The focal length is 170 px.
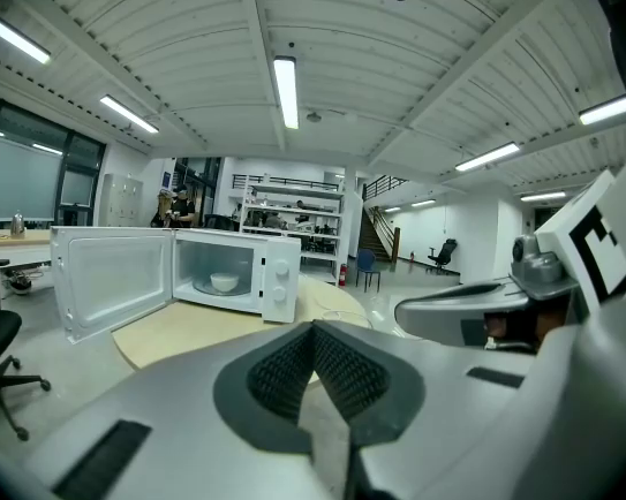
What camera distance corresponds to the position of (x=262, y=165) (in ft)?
15.12

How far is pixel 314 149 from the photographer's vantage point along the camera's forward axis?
3467 mm

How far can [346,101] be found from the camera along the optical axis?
191.2cm

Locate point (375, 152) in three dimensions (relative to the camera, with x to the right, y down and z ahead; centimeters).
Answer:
(129.3, -199.2, 315.4)

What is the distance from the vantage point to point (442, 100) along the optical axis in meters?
1.34

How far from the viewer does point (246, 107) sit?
6.919 feet

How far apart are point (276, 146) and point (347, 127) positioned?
1684 mm

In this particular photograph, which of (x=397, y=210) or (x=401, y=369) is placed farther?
(x=397, y=210)

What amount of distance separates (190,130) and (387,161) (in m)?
4.32

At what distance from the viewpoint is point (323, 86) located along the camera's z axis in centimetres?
166.5

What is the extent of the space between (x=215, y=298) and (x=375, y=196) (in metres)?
5.28

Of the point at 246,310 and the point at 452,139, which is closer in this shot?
the point at 246,310

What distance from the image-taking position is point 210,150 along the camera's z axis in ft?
10.82

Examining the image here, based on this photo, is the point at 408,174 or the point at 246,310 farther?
the point at 408,174

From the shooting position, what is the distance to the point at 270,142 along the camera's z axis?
3279mm

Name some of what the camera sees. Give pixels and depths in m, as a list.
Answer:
- bowl (223, 282): 0.561 m

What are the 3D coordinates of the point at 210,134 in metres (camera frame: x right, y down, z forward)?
(-2.148, -2.383, 2.856)

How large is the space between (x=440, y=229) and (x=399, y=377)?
591.0 cm
